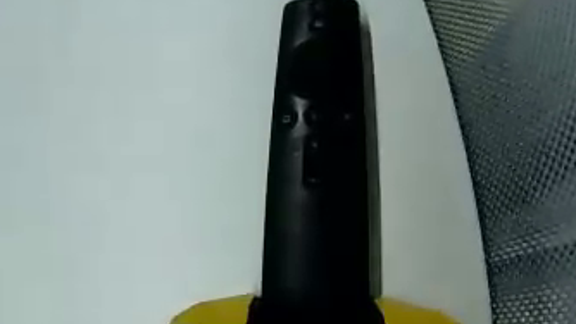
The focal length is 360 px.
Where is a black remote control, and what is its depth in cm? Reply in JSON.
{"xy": [314, 293], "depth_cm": 10.6}
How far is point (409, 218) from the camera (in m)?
0.138
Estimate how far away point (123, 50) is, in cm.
18.0
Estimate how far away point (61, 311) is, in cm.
11.8
